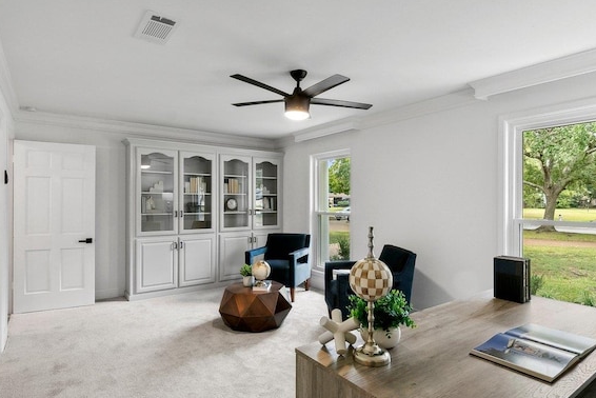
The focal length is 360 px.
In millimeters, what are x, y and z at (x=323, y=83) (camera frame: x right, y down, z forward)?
(187, -836, 2647)

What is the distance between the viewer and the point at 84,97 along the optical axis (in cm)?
377

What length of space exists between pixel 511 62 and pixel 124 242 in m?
4.89

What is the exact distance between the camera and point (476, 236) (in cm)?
348

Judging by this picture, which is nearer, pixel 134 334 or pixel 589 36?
pixel 589 36

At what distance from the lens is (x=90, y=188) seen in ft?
15.0

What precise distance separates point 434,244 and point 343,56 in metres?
2.21

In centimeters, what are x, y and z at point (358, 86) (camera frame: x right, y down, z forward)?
(56, -104, 339)

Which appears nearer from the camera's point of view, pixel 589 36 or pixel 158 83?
pixel 589 36

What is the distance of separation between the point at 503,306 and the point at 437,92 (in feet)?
7.42

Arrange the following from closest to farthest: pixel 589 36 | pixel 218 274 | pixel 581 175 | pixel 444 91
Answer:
1. pixel 589 36
2. pixel 581 175
3. pixel 444 91
4. pixel 218 274

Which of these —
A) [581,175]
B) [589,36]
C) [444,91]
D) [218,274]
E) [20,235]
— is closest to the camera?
[589,36]

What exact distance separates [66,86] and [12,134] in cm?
139

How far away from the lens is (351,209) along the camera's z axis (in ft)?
16.0

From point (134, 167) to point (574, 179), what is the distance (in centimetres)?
482

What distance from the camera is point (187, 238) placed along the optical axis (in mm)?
5250

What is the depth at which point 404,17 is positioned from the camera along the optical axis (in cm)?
214

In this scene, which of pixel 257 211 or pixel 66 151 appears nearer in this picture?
pixel 66 151

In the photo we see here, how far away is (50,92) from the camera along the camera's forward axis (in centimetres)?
360

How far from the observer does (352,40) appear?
2447mm

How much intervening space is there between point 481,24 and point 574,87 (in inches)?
48.5

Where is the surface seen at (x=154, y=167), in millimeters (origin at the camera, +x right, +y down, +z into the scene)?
(-1998, -431, 5066)

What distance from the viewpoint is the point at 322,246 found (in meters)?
5.64
